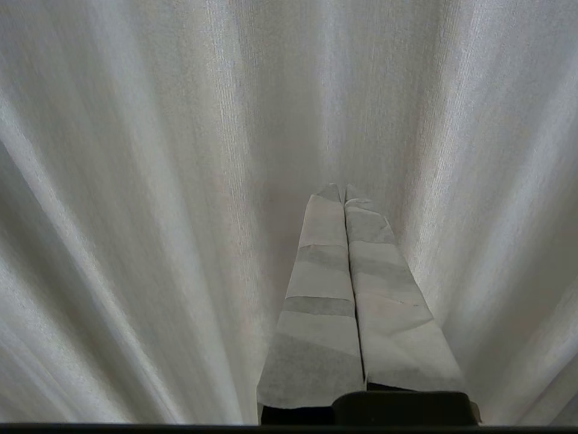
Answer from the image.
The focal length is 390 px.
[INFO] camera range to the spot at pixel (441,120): 0.490 m
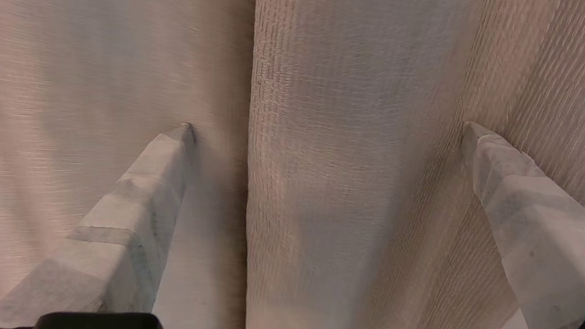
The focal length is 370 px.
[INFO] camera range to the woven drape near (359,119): 0.349 m
